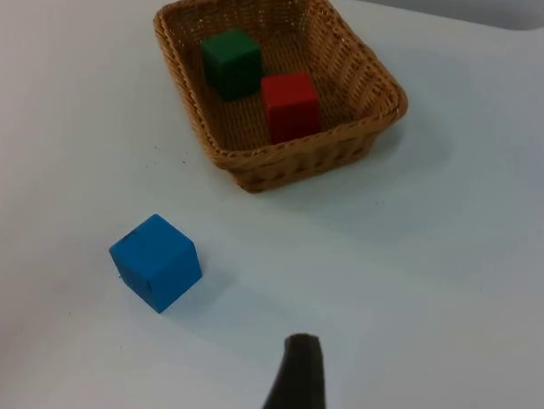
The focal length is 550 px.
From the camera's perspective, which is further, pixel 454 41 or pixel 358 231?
pixel 454 41

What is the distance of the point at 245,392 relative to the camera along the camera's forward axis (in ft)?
1.30

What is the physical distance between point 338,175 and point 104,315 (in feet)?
0.83

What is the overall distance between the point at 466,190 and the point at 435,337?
0.16 meters

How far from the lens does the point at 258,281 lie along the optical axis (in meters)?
0.46

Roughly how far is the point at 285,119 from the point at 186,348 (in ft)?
0.77

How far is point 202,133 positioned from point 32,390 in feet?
0.82

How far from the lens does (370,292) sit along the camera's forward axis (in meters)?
0.45

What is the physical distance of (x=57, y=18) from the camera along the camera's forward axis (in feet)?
2.54

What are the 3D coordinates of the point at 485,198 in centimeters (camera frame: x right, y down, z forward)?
(19.5, -0.5, 50.7)

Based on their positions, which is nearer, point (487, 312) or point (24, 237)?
point (487, 312)

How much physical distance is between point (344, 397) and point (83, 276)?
0.806 feet

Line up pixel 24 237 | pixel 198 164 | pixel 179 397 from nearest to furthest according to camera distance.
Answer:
1. pixel 179 397
2. pixel 24 237
3. pixel 198 164

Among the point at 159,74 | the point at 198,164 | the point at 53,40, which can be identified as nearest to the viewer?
the point at 198,164

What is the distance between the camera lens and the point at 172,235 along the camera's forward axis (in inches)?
17.24

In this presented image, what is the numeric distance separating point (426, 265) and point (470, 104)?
222 mm

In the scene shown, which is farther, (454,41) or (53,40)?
(53,40)

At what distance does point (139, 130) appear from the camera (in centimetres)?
60.4

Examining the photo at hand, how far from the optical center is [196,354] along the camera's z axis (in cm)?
42.0

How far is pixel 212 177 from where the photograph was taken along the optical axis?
548 mm

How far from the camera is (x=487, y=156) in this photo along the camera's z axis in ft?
1.78

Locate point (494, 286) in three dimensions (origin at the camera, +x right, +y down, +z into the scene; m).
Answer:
(0.179, 0.066, 0.444)

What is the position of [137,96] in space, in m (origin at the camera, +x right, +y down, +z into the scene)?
(-0.157, -0.125, 0.645)
